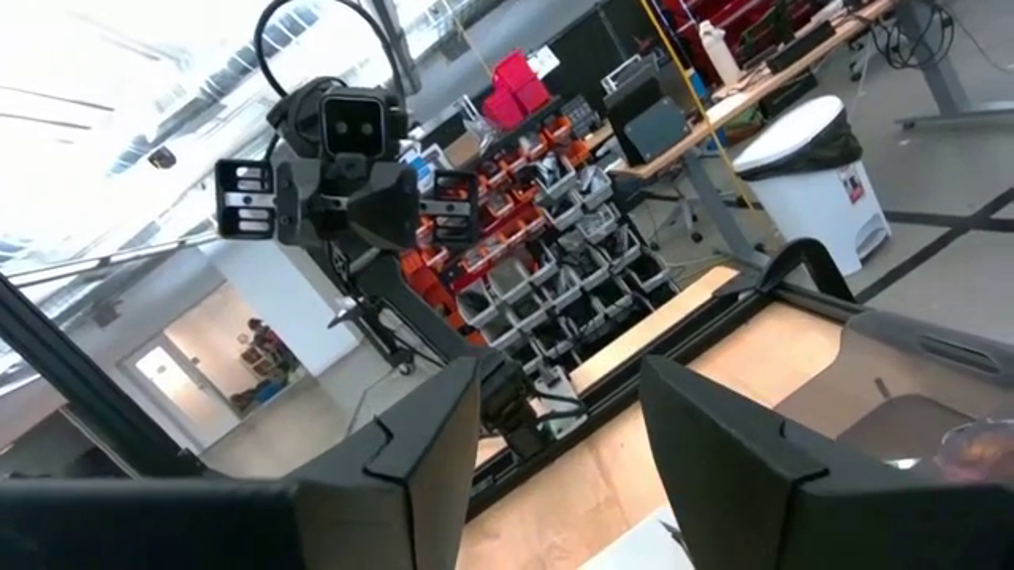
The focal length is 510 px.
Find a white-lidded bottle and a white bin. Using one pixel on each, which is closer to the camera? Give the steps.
White-lidded bottle: at (713, 34), depth: about 254.3 cm
White bin: at (818, 198), depth: about 195.6 cm
Comparison: 195.6 < 254.3
Closer to the camera: white bin
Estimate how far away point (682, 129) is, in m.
2.193
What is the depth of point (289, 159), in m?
0.352
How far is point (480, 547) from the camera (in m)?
0.611
